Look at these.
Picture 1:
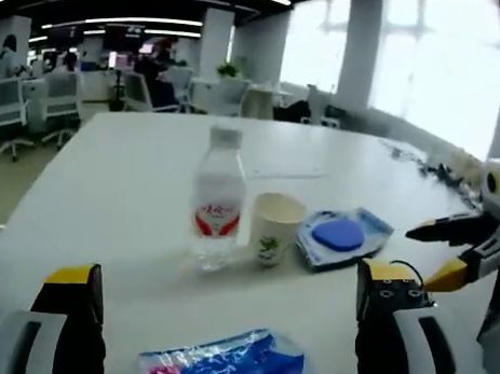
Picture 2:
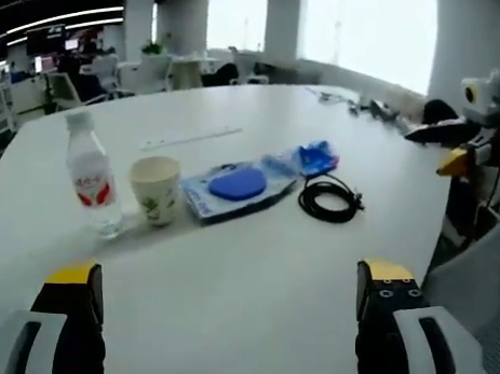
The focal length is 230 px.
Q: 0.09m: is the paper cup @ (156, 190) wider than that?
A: No.
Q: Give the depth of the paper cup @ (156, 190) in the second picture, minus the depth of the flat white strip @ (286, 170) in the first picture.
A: -0.308m.
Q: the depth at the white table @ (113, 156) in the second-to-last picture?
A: 0.523m.
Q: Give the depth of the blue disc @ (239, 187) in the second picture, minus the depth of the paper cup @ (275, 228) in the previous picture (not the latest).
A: 0.135m.
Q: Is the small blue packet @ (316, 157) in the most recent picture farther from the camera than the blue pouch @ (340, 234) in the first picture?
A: Yes.
